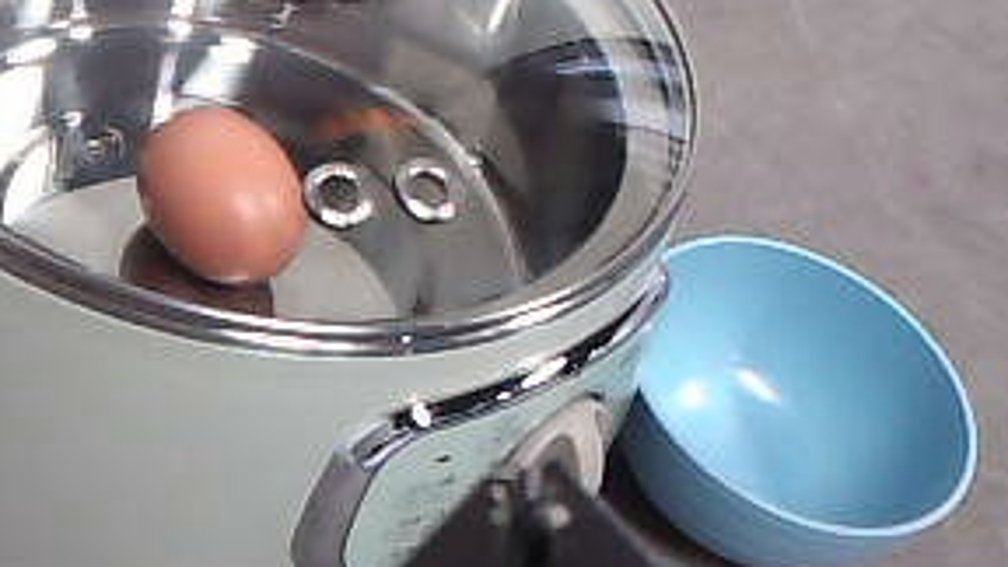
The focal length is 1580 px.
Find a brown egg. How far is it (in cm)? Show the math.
Position in the image: (215, 176)
Endpoints: (157, 129), (288, 260)
Apparent size = sqrt((288 - 157)^2 + (260 - 129)^2) = 185 px
Physical size: about 5.2 cm
Depth = focal length * physical size / apparent size = 1580 * 5.2 / 185 = 44.4 cm
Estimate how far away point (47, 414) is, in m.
0.347
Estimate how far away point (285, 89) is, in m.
0.518
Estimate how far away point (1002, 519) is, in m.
0.556
